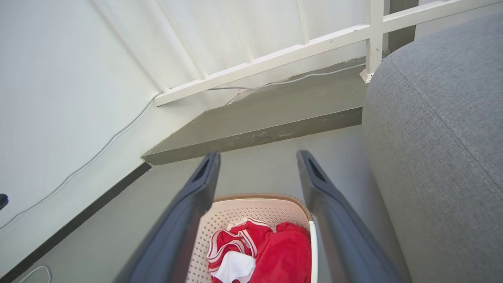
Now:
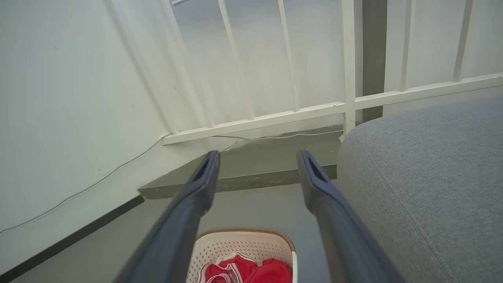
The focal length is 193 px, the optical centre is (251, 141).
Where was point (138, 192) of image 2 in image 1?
[142, 160]
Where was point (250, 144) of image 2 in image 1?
[254, 94]
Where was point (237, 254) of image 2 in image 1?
[248, 220]
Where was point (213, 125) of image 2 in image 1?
[206, 76]
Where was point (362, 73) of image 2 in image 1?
out of view
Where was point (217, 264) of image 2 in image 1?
[228, 230]
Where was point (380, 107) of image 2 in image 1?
[412, 27]
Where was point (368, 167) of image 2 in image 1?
[420, 113]
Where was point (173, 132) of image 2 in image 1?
[163, 90]
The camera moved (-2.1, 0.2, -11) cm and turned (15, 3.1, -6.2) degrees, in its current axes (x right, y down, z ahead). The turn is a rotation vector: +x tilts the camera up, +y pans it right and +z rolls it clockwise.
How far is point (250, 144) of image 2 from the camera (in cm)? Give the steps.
In image 1: (254, 94)
Lens distortion: small
With the camera's turn undone = (254, 94) rotated by (-15, -3.1, 6.2) degrees = (246, 145)
Disparity in x = 246 - 250 = -4 px, too small to triangulate
Depth by eye: about 102.5 cm
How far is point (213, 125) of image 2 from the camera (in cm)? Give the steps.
In image 1: (206, 76)
Lens distortion: small
With the camera's turn undone = (206, 76) rotated by (-15, -3.1, 6.2) degrees = (202, 123)
Disparity in x = 202 - 213 = -11 px
Pixels from centre = 202 - 251 = -49 px
Depth = (focal length * move right - pixels from centre * move ahead) / disparity = (193 * (-2.1) - (-49) * (-11)) / (-11) = (-405.3 - 539) / (-11) = -944.3 / (-11) = 85.8 cm
